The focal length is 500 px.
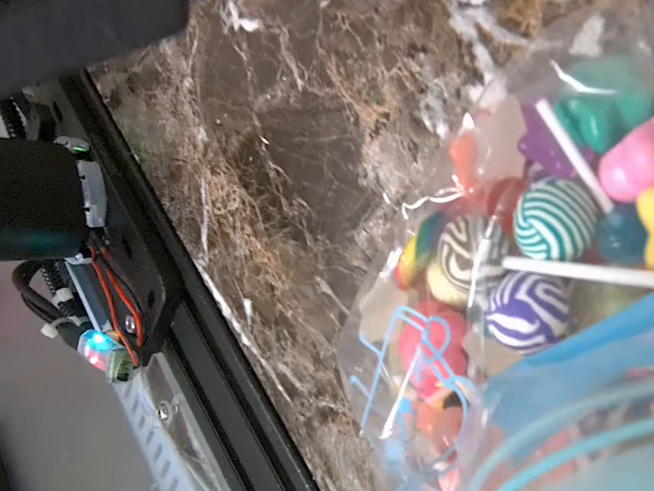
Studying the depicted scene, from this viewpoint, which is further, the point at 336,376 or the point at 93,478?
the point at 93,478

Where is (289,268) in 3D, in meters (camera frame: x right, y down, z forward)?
(-0.014, 0.010, 0.222)

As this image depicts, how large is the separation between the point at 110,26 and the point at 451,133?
0.312 feet

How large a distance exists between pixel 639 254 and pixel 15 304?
0.529 metres

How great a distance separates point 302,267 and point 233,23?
0.105m

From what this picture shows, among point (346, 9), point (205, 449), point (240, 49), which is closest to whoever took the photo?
point (346, 9)

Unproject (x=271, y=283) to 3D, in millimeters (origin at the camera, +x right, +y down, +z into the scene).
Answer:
(-22, 17, 233)

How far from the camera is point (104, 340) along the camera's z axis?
31.5cm

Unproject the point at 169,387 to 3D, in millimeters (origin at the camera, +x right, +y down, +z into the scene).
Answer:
(-84, 75, 298)

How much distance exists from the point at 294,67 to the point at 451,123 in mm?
80

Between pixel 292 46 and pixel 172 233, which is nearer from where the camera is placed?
pixel 292 46

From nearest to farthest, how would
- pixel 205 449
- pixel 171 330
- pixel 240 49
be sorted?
pixel 240 49, pixel 205 449, pixel 171 330

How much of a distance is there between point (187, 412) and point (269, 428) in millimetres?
72

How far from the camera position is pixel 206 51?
0.849 feet

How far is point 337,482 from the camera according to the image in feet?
0.678

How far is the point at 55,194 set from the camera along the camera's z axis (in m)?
0.313

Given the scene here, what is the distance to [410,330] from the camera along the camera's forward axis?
5.47 inches

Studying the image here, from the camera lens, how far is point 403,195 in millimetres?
172

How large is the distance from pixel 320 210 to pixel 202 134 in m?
0.091

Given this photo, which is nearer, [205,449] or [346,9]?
[346,9]

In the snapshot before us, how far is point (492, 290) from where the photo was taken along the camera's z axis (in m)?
0.117

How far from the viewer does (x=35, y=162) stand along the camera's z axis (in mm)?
311

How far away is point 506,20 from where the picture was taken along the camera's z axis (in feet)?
0.464
